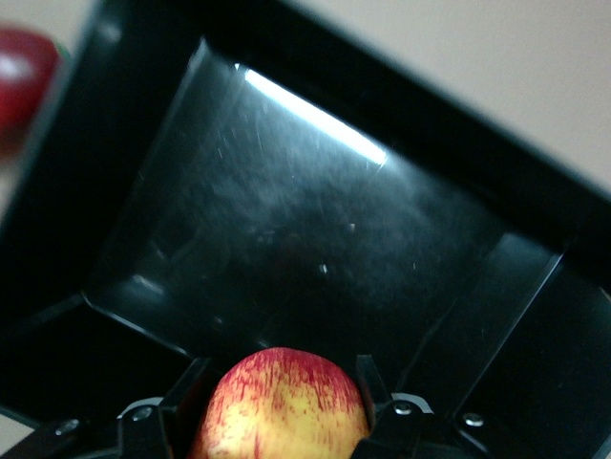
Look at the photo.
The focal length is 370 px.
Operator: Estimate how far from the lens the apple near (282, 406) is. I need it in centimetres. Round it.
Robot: 11 cm, roughly.
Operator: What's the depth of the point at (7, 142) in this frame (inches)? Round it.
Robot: Depth: 9 in.
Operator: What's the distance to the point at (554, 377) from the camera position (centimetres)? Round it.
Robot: I'd estimate 24 cm.
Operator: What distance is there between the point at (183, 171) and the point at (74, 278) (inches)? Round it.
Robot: ~4 in
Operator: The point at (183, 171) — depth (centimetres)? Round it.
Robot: 26 cm or so.
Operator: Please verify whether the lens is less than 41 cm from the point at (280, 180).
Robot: Yes
